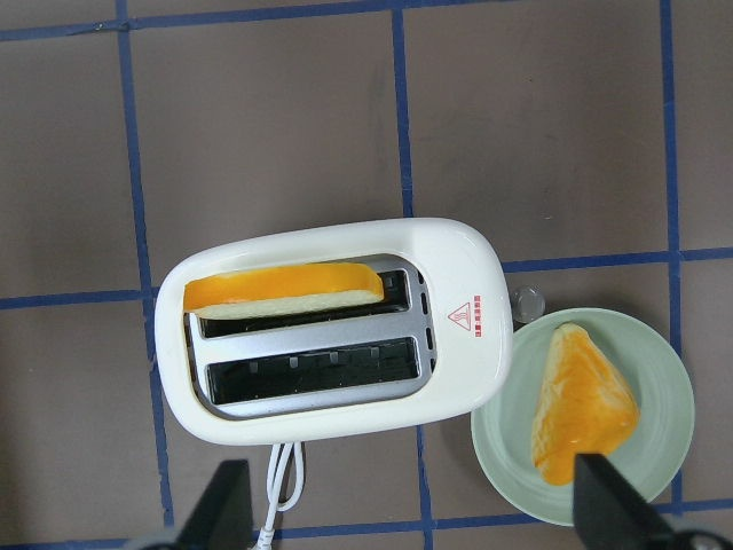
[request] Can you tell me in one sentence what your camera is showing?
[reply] A white toaster with a piece of bread in one slot sits on a brown tiled surface marked with blue lines, next to a pale green plate holding a triangular piece of bread.
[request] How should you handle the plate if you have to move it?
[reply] Grip it by the rim and keep it level so the food on it doesn't slide off.
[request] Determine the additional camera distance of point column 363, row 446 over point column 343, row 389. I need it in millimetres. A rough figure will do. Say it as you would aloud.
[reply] One hundred sixty-nine millimetres.
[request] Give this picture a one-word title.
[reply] Toasting
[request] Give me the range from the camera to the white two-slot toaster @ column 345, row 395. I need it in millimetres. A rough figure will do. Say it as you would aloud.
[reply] Three hundred twenty-five millimetres.
